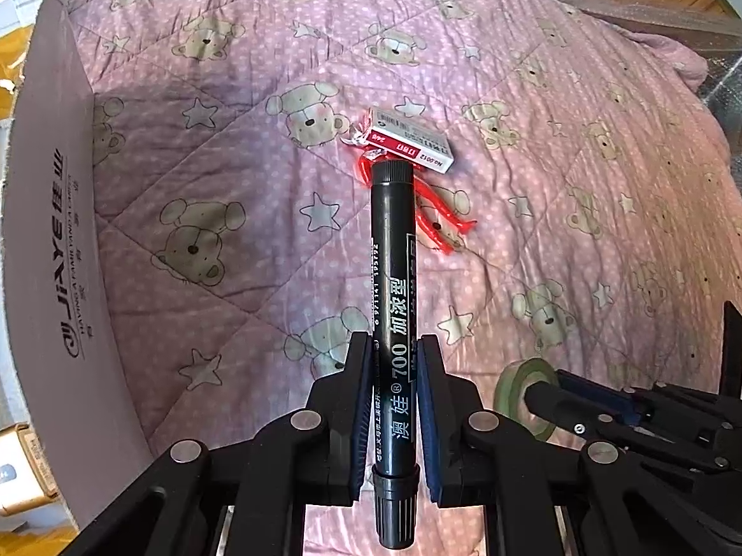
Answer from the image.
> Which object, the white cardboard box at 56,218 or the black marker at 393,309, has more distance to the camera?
The more distant is the white cardboard box.
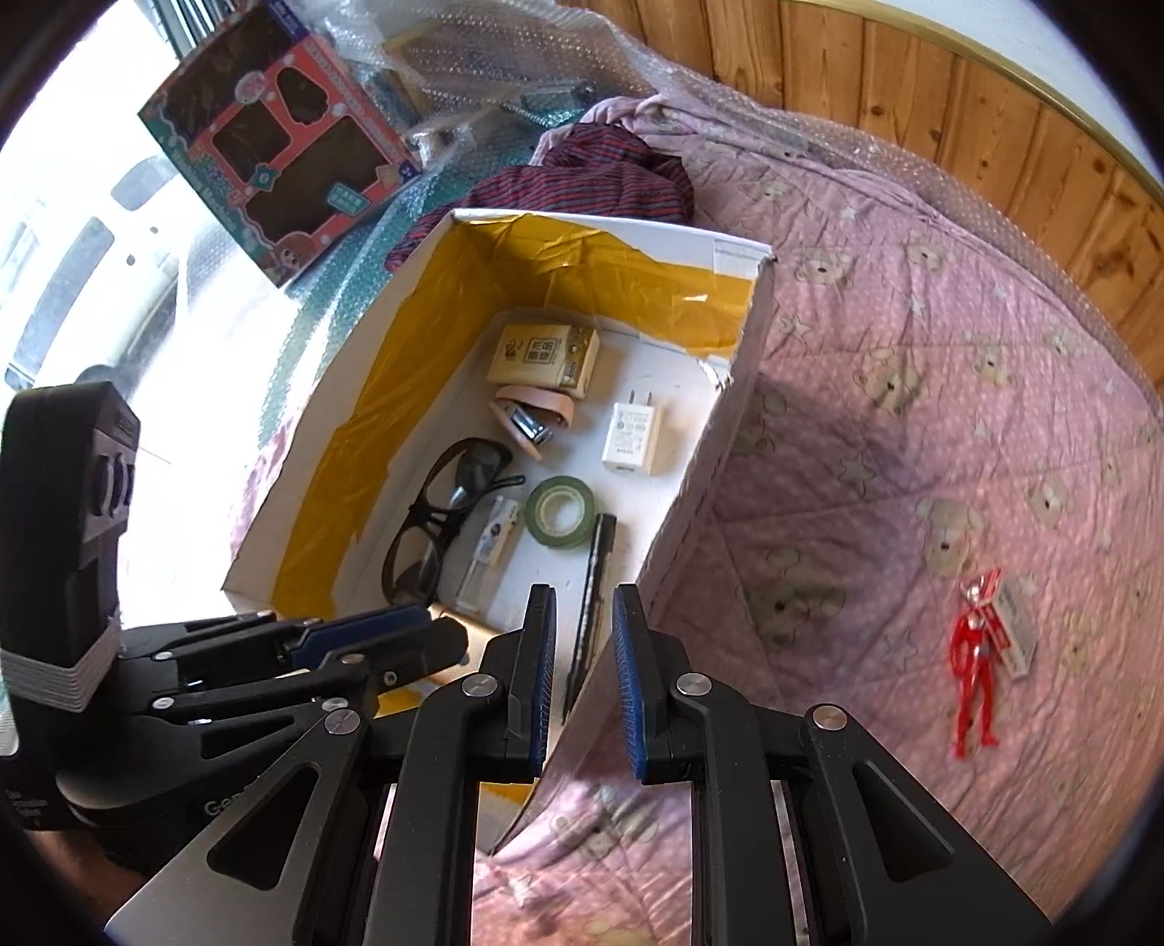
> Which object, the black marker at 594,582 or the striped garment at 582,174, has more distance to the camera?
The more distant is the striped garment.
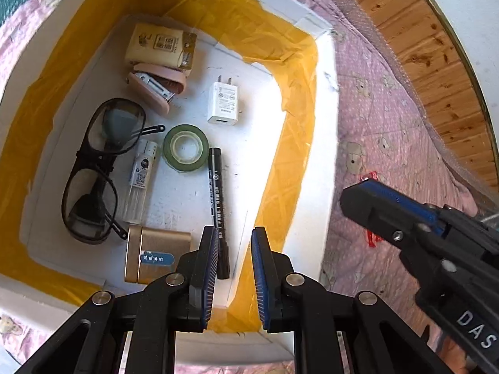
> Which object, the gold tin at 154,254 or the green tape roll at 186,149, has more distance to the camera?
The more distant is the green tape roll.
